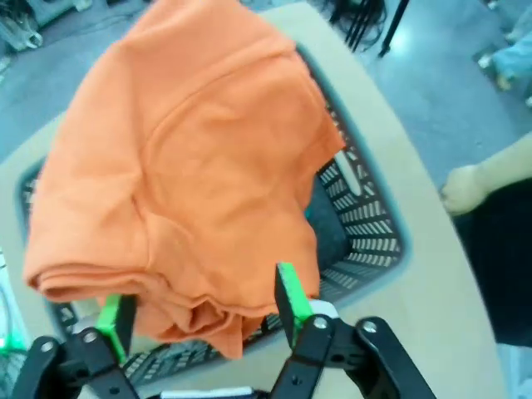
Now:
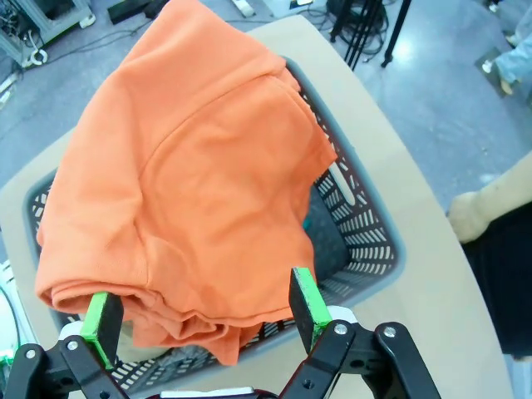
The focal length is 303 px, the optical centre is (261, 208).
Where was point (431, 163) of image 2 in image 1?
[425, 154]
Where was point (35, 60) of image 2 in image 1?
[30, 43]
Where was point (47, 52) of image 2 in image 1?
[43, 36]
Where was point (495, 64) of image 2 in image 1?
[491, 59]
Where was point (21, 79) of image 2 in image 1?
[15, 63]
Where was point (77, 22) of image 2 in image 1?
[73, 6]
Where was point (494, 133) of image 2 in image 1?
[489, 127]
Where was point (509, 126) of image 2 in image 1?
[505, 121]
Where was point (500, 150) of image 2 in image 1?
[495, 144]
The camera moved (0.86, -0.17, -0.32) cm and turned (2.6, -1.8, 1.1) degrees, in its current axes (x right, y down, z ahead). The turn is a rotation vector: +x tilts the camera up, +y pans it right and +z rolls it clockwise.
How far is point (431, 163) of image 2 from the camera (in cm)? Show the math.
In image 1: (425, 154)
Lens distortion: too large to triangulate
Depth ≈ 108.7 cm
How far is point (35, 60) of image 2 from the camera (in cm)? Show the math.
In image 1: (30, 43)
Lens distortion: too large to triangulate
Depth ≈ 111.5 cm
